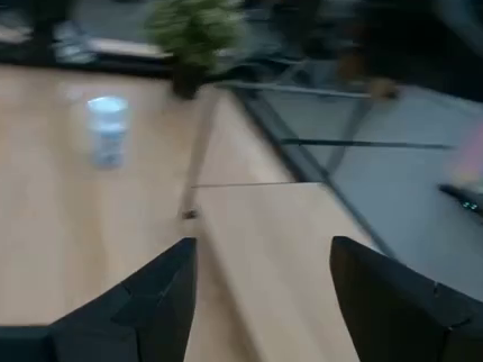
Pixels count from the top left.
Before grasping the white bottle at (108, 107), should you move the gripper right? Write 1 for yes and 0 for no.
0
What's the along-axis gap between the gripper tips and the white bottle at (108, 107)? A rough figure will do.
Still 0.36 m.
